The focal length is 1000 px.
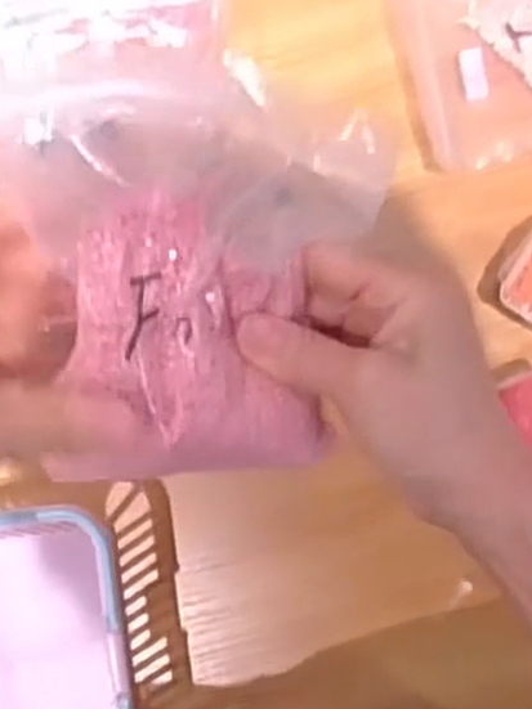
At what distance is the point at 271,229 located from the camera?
1.175 ft

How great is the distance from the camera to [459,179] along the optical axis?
22.40 inches

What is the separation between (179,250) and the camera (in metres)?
0.364

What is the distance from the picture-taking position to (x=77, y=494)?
0.558 meters

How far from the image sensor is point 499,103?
0.563 meters

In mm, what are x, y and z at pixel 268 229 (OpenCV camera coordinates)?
(1, -42, 358)

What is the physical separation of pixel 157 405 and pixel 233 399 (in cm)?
2.9

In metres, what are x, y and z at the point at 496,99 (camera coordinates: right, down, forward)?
(0.122, -0.132, 0.563)

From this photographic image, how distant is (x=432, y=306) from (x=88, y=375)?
0.420ft

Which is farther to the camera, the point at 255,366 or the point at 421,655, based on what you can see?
the point at 421,655

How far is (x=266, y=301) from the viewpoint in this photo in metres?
0.383

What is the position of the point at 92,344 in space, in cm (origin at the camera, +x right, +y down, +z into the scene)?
(-6.1, -0.3, 35.8)

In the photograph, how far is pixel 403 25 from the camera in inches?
22.15

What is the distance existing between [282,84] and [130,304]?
262 mm

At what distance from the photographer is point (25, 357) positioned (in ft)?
1.385

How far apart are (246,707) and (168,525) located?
0.371 feet

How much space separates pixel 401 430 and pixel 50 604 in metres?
0.277

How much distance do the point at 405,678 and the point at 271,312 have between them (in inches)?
10.27

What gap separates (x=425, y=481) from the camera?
372mm
